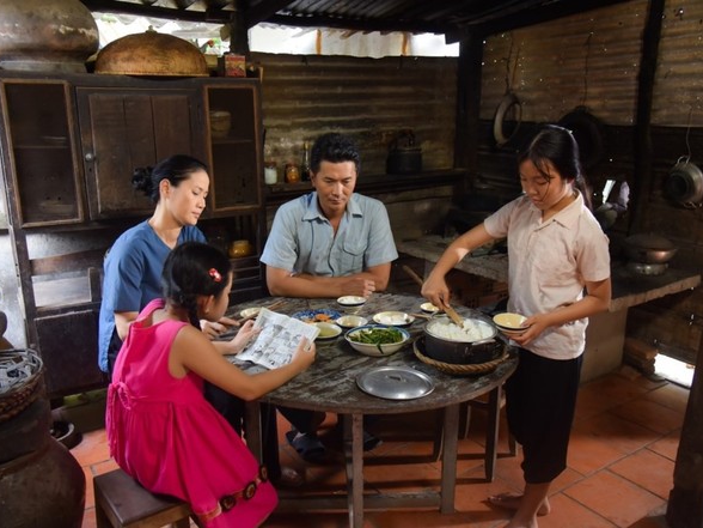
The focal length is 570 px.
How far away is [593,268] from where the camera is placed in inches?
105

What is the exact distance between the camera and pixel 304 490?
3.59 meters

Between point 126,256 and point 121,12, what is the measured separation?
8.92 ft

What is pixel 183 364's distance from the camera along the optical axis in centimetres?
231

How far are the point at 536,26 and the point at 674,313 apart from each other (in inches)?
127

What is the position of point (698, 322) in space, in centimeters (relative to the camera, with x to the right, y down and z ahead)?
(309, 52, 512)

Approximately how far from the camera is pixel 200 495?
7.74 ft

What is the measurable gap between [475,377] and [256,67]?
341cm

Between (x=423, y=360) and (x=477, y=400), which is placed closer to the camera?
(x=423, y=360)

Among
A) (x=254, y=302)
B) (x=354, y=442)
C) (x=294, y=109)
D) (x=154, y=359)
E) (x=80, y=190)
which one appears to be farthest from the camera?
(x=294, y=109)

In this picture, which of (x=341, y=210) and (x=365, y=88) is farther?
(x=365, y=88)

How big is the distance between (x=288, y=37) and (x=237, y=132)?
215cm

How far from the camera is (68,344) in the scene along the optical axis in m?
4.34

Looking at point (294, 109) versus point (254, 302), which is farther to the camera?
point (294, 109)

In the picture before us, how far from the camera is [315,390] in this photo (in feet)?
8.10

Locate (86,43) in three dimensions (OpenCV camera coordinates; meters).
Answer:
(-1.86, -1.55, 3.98)

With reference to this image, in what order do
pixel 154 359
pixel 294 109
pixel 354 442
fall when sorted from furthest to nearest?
1. pixel 294 109
2. pixel 354 442
3. pixel 154 359

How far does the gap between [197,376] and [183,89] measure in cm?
279

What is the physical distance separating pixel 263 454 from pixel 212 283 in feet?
5.26

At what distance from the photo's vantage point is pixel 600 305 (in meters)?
2.70

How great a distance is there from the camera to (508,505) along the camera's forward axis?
3.44 metres

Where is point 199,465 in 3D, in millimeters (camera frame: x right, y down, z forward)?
(-644, 848, 2398)

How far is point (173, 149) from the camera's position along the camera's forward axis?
452 cm
